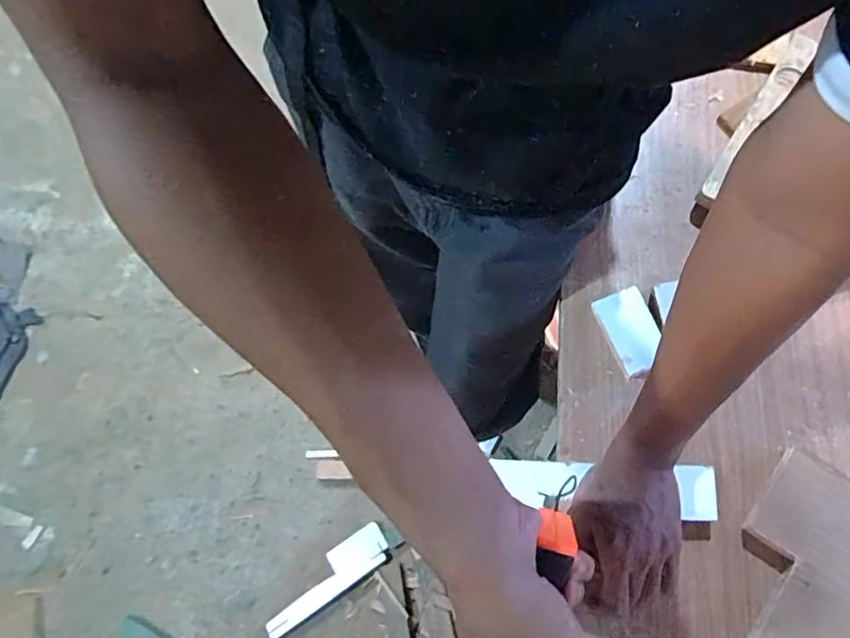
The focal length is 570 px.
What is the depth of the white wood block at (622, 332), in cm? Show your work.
Endpoints: (608, 295), (647, 373)
True size ≈ 8.4 cm
Size in pixels = √((647 - 608)² + (373 - 295)²) = 87 px
Depth = focal length × true size / size in pixels = 570 × 8.4 / 87 = 55.0 cm
